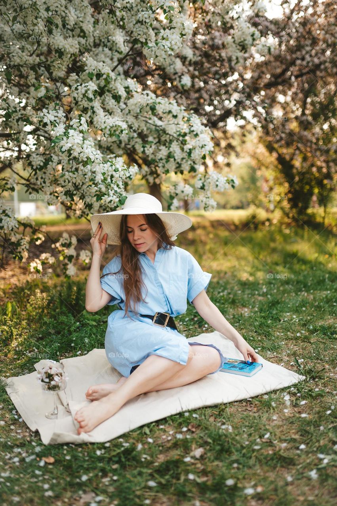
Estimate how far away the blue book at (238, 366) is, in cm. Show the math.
Opposite edges: (222, 364), (260, 370)
Physical size ≈ 27.7 cm
Apparent size = √((260 - 222)² + (370 - 364)²) = 38 px
Focal length ≈ 420 px
Distance from the camera = focal length × physical size / apparent size = 420 × 27.7 / 38 = 306.2 cm
